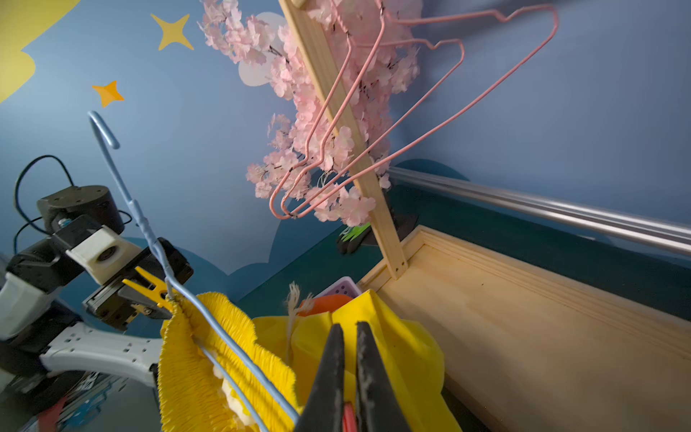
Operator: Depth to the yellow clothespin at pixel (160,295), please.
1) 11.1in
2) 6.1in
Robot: 1)
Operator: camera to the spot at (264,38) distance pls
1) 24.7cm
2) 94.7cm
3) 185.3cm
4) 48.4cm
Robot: 4)
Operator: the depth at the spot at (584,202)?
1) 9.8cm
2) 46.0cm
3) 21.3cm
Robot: 2)
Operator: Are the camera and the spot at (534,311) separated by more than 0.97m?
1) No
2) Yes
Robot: 1)
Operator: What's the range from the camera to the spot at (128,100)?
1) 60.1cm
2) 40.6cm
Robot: 1)
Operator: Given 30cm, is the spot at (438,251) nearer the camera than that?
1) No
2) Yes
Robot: 1)
